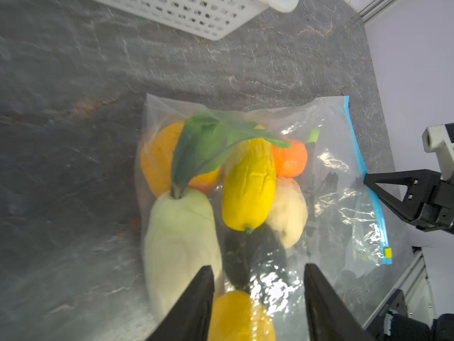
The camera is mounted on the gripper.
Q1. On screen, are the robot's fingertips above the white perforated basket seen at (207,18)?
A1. no

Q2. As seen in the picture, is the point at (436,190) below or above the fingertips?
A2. above

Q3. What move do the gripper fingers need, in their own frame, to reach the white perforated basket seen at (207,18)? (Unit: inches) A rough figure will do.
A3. left 2 inches, up 5 inches and forward 7 inches

